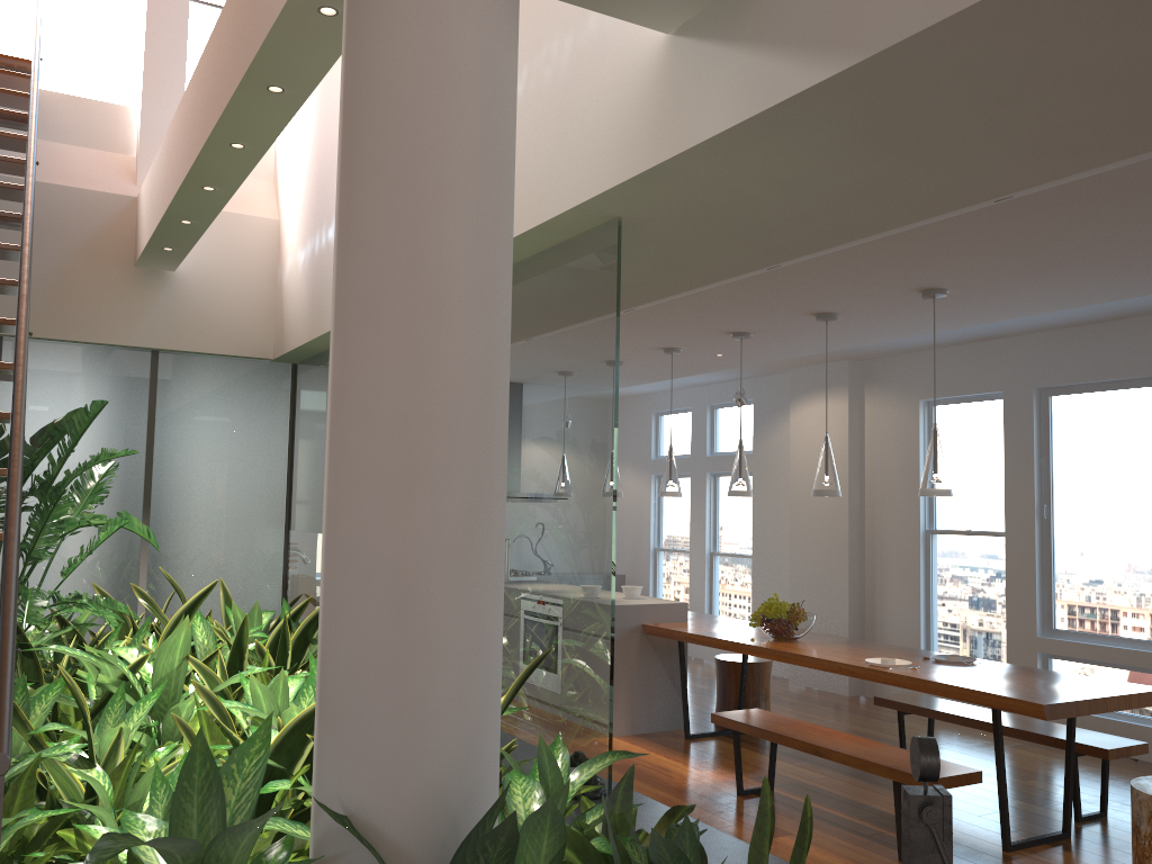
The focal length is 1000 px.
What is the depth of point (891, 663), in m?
4.934
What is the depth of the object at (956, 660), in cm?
511.2
